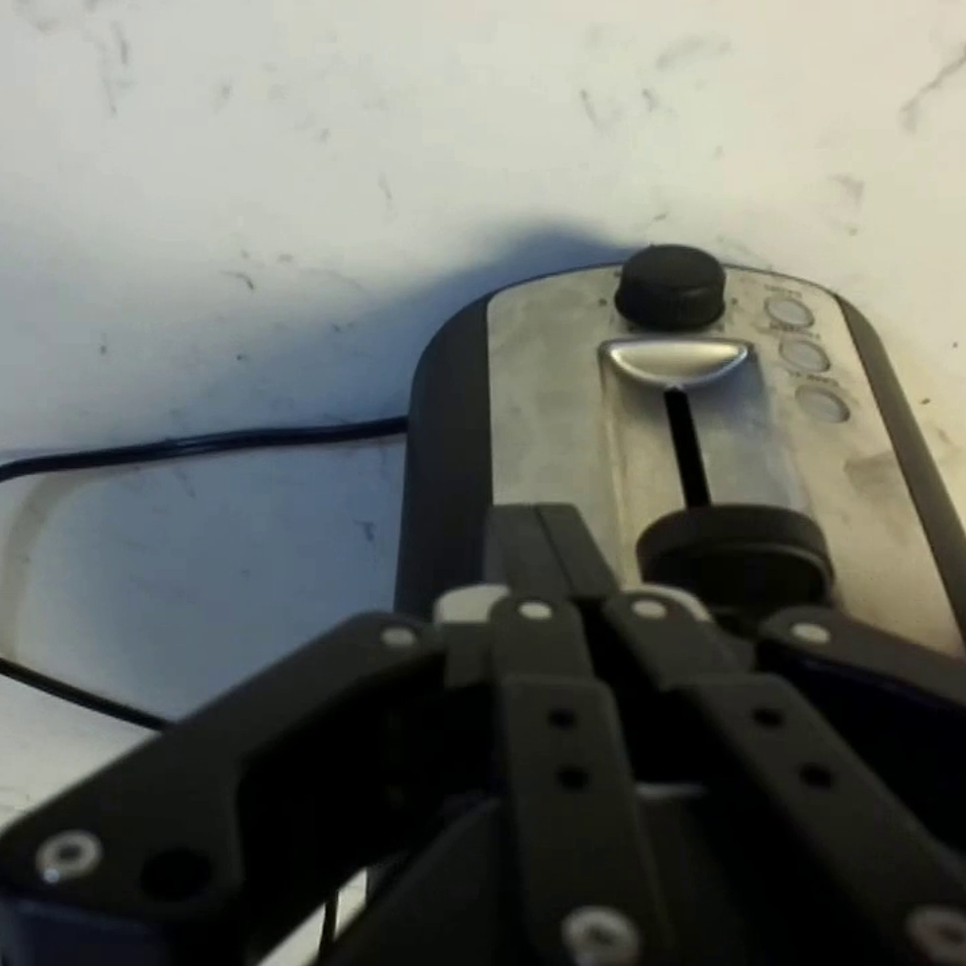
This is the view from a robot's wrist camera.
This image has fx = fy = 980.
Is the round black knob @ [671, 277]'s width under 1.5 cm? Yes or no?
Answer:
No.
